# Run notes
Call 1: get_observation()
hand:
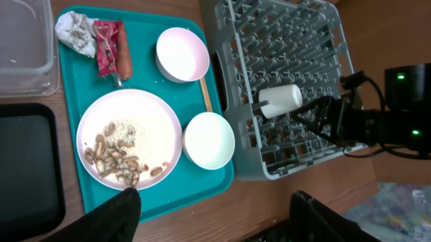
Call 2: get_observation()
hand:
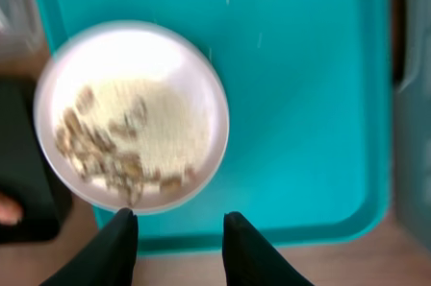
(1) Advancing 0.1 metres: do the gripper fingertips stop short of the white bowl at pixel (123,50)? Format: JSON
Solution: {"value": true}
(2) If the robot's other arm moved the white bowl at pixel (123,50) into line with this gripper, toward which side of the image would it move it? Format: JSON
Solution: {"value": "right"}
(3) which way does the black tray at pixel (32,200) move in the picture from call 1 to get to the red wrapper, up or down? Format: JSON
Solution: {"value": "up"}
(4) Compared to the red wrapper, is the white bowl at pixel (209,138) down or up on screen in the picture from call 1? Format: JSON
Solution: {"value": "down"}
